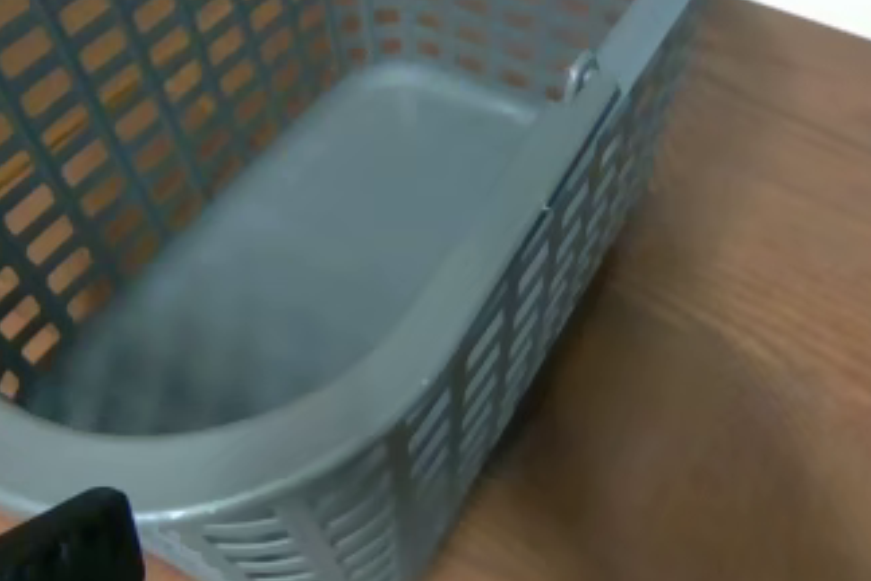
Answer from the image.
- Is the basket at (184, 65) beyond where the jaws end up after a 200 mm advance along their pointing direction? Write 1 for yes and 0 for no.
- 1
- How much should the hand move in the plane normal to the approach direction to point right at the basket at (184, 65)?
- The gripper should go 8.0 in left and 2.2 in down.
